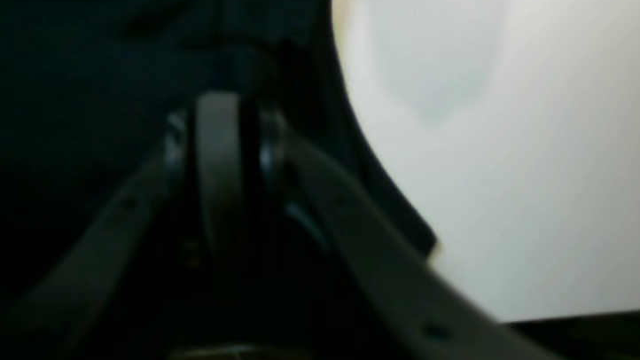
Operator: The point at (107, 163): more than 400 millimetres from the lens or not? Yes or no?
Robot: No.
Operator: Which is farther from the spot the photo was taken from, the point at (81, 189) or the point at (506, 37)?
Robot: The point at (506, 37).
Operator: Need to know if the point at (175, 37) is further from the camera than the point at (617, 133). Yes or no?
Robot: No.
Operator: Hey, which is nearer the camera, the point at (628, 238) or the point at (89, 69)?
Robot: The point at (89, 69).
